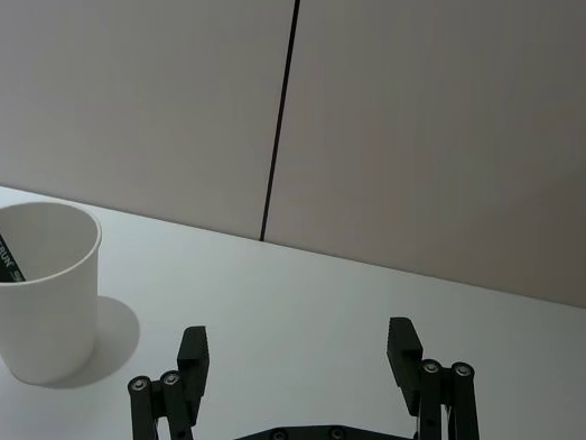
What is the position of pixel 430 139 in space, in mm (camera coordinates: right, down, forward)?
(128, -75, 408)

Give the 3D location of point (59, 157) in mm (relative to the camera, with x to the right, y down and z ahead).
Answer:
(-256, -69, 478)

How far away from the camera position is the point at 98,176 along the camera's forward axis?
48.6 centimetres

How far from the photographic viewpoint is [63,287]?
0.274m

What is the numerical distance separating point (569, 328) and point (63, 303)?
490 mm

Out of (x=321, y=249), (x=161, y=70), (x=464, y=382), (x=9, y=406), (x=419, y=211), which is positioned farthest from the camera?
(x=321, y=249)

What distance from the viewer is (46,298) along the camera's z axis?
26.9cm

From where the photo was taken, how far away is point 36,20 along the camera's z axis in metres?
0.394

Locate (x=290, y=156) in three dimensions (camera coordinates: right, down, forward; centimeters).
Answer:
(-0.2, -6.3, 44.0)

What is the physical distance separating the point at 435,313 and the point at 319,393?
0.163 metres

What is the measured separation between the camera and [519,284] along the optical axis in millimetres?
492

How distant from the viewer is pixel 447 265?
0.490 m

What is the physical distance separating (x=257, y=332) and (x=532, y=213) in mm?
293

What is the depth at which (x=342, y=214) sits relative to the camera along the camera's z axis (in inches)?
18.55

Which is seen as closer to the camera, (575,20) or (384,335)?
(575,20)

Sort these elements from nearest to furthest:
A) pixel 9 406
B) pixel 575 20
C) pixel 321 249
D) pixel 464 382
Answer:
1. pixel 464 382
2. pixel 9 406
3. pixel 575 20
4. pixel 321 249

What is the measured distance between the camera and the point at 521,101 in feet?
1.236

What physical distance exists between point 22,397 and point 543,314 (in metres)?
0.500

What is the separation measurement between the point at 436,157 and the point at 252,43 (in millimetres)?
200

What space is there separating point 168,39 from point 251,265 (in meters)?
0.236

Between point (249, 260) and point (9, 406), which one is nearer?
point (9, 406)

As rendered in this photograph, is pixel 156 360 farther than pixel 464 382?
Yes

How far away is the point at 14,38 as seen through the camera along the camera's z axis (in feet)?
1.335
